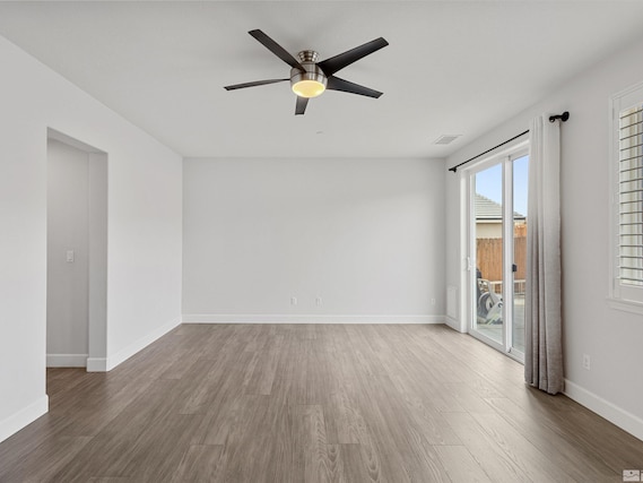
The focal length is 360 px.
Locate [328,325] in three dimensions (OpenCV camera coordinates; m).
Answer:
(0.10, 1.38, 5.91)

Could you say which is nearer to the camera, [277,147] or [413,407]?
[413,407]

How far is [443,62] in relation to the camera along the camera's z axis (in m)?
2.84

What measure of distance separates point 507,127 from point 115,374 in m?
5.04

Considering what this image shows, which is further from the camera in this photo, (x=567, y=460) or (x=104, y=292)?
(x=104, y=292)

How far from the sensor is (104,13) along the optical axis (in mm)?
2145

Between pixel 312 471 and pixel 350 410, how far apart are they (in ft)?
2.72

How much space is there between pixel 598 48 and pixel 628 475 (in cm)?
279

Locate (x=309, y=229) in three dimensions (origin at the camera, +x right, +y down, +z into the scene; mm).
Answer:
(-217, -210, 6035)

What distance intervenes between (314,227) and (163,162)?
255 cm

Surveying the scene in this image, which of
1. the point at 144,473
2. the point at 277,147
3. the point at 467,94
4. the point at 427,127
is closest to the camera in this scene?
the point at 144,473

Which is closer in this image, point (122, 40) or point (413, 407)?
point (122, 40)

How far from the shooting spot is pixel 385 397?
3.11 meters

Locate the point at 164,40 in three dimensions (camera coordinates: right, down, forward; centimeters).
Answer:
(-109, -139, 244)

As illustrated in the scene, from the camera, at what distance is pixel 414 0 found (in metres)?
2.10

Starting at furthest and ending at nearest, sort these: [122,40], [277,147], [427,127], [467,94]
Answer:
[277,147] → [427,127] → [467,94] → [122,40]

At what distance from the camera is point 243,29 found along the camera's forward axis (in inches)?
92.2

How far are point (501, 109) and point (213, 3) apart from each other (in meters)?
3.09

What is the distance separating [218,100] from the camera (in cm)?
352

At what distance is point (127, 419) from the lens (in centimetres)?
266

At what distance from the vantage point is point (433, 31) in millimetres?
2405

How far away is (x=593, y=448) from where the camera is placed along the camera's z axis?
2.39 meters

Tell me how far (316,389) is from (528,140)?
3.28 metres
